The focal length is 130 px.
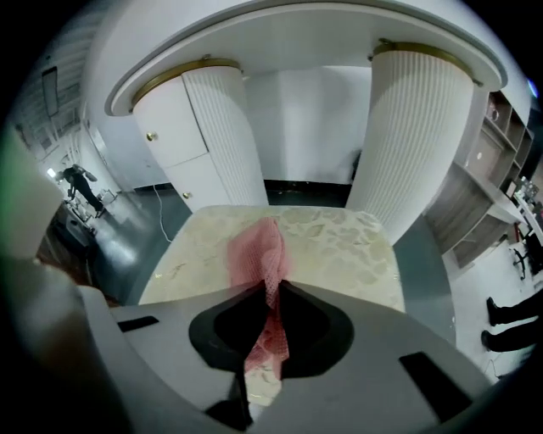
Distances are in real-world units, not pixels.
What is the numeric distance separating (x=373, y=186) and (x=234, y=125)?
18.14 inches

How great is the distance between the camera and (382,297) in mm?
89

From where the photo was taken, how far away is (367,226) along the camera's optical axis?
145mm

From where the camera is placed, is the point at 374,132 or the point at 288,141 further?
the point at 288,141

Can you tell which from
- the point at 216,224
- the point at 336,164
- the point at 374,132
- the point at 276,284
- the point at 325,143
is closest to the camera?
the point at 276,284

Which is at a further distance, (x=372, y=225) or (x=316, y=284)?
(x=372, y=225)

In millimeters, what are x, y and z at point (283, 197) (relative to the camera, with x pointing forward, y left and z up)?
(907, -74, 148)

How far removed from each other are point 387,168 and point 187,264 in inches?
18.71

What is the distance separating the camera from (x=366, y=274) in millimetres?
108

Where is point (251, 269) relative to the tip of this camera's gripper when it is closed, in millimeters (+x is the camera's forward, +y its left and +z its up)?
(17, 15, 0)

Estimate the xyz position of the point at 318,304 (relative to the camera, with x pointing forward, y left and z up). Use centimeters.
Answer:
(6.7, -2.7, -5.3)

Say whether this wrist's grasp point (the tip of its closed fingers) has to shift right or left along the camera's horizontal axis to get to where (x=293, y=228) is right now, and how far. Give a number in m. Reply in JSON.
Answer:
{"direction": "right", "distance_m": 0.032}

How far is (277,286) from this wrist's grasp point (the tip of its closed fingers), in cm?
1.3

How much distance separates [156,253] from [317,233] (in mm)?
1114

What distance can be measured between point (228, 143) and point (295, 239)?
0.357 m

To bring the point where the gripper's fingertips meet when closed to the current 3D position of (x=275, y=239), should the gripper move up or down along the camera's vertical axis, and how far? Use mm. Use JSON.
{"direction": "up", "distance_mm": 32}

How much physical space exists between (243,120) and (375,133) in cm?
39.6

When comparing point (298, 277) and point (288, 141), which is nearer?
point (298, 277)

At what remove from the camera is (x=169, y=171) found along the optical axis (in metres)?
0.341

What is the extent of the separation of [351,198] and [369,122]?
0.291 meters

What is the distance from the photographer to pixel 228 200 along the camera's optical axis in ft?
1.518

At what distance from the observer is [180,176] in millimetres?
350

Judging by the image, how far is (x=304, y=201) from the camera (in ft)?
2.785

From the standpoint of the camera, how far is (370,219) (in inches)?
6.08

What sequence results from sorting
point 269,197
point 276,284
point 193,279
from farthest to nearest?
point 269,197, point 193,279, point 276,284

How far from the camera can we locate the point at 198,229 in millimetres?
185

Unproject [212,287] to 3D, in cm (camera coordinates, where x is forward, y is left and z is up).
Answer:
(12.1, 6.6, -7.6)
